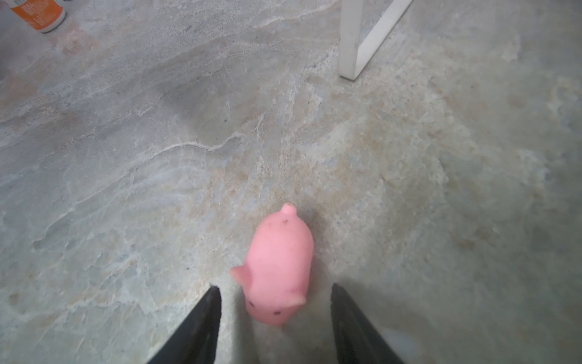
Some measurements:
1. Distance between the loose pig near x=278, y=255 and pixel x=35, y=273 please
(in cm)
~17.8 cm
2. What is the true 3D distance from pixel x=506, y=204 to pixel x=405, y=239 (cm)?
~4.9 cm
3. closest to cam between the loose pig near x=278, y=255 and pixel x=126, y=73?
The loose pig near x=278, y=255
4. Need depth of pixel x=457, y=164 from the camera. (in cm)
~10.8 cm
5. 28 cm: is pixel x=152, y=68 farther than that from the camera? True or false?
False
6. How far does pixel x=81, y=220 lie from the point of view of this shot (cm)?
~14.7 cm
7. Let me know the depth of pixel x=506, y=204. (in cm)
~9.8 cm
8. What's the spatial distance between pixel x=457, y=164 and pixel x=126, y=73 (cm)?
~27.2 cm
